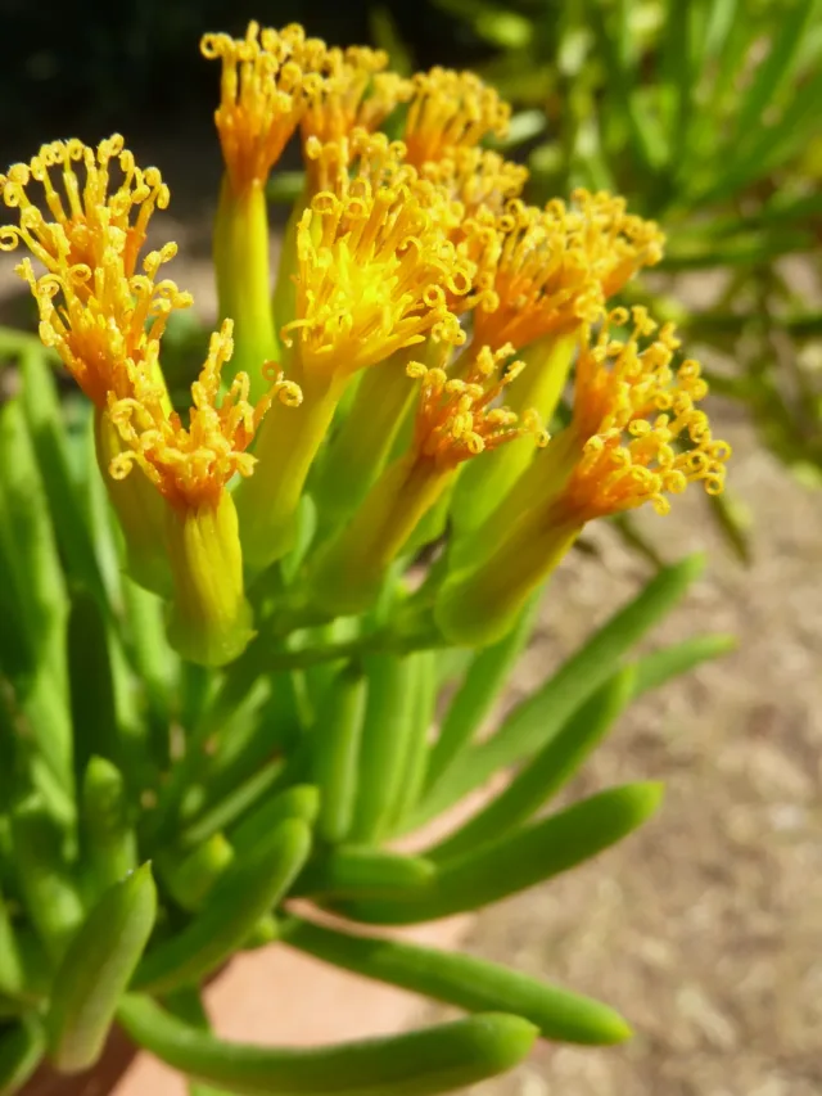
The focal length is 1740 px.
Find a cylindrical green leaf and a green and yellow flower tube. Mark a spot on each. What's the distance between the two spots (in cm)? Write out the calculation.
Cylindrical green leaf: pixel (465, 982), depth ≈ 12.6 cm
Green and yellow flower tube: pixel (588, 472), depth ≈ 10.9 cm
Difference in the image plane ≈ 3.7 cm
Depth difference = 12.6 - 10.9 = 1.7 cm
Total distance = √(difference in the image plane² + depth difference²) = √(3.7² + 1.7²) = 4.1 cm
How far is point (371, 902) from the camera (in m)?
0.134
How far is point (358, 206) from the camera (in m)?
0.105
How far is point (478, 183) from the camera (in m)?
0.118
